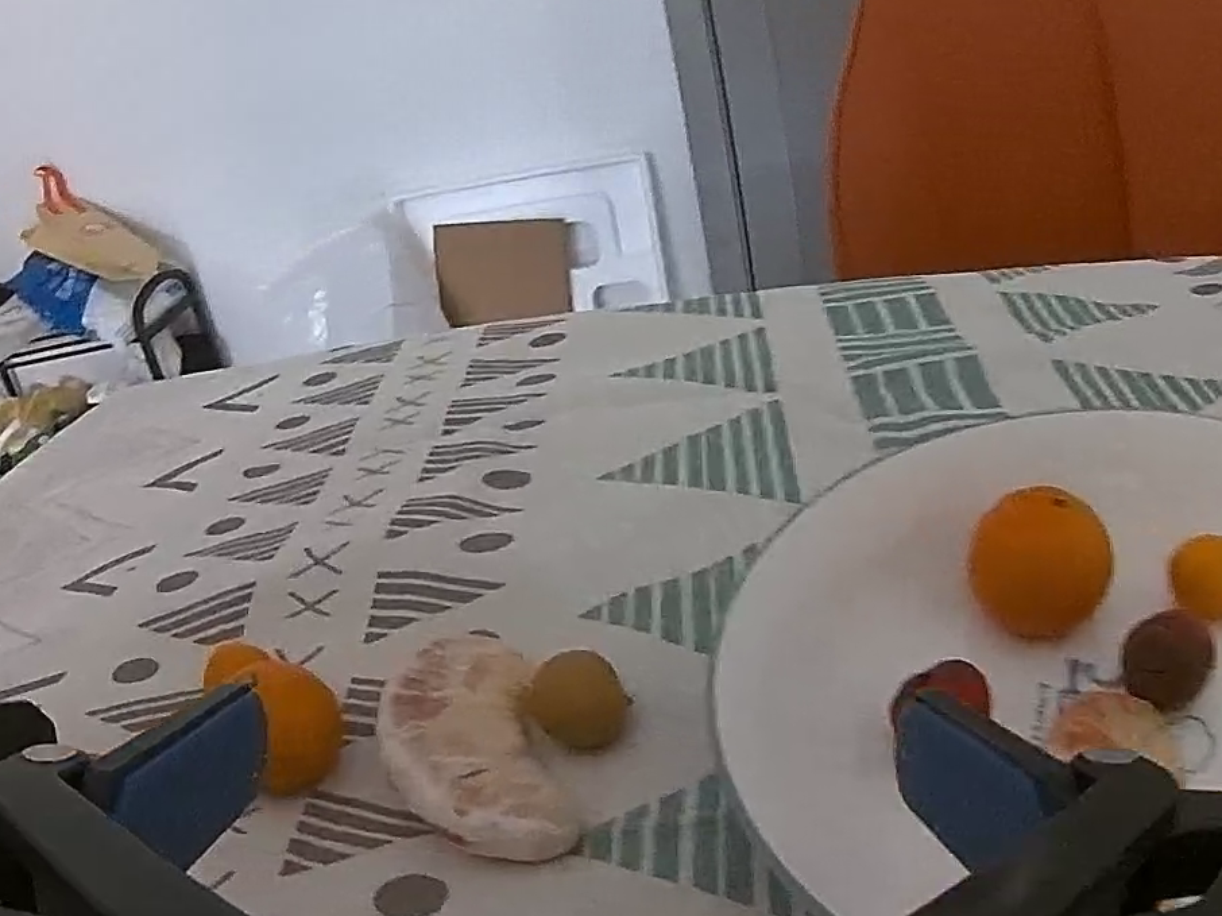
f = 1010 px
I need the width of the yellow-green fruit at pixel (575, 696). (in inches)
~1.1 inches
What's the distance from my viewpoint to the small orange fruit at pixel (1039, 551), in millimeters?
~245 millimeters
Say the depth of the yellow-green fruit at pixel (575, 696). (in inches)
~10.3 inches
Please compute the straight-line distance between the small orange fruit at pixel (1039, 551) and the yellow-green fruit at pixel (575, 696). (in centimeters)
~12.9 centimeters
